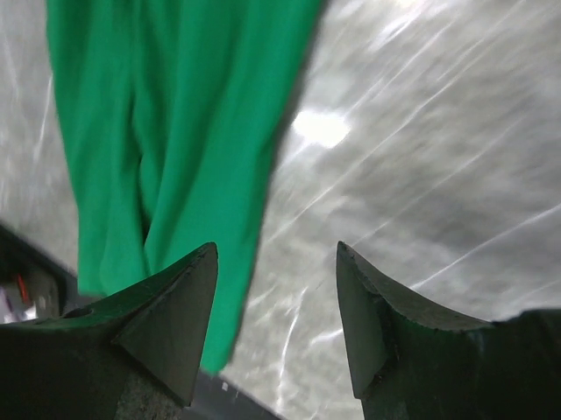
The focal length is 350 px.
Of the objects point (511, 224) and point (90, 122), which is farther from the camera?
point (90, 122)

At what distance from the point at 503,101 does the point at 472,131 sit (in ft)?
0.06

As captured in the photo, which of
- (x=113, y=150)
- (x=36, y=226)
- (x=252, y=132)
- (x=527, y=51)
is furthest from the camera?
(x=36, y=226)

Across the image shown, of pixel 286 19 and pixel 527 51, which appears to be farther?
pixel 286 19

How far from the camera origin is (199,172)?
0.23 m

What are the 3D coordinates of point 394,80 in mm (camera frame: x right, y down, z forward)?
(51, -61, 163)

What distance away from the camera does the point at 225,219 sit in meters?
0.23

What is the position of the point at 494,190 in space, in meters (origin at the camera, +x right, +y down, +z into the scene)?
(0.099, -0.009, 0.162)

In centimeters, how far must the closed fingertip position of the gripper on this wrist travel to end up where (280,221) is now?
7.5

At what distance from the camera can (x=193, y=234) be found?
255 mm

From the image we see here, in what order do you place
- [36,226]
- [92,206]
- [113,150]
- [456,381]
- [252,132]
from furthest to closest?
[36,226], [92,206], [113,150], [252,132], [456,381]

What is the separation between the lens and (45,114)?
0.932 ft

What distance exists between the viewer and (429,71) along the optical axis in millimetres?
155

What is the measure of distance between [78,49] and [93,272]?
0.19m

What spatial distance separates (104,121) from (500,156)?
0.824 feet

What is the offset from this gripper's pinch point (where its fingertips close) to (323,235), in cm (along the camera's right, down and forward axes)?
(2.8, -0.1, 6.4)

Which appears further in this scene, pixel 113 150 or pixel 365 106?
pixel 113 150

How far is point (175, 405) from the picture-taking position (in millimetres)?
96

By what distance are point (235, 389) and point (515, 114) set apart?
309 millimetres

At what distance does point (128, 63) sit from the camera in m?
0.22

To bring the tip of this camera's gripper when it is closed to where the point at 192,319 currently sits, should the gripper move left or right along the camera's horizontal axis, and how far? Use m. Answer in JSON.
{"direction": "left", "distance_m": 0.025}

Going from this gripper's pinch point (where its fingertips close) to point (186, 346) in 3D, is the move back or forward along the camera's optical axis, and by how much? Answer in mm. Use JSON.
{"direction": "back", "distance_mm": 45}

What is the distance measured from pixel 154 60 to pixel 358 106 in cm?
13.0

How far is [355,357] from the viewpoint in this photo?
10.5 cm

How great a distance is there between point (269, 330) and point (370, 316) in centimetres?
19.8

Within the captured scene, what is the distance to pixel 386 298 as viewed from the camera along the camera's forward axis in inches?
3.37

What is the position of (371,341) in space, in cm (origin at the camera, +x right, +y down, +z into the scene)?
(2.1, 3.3, 8.5)
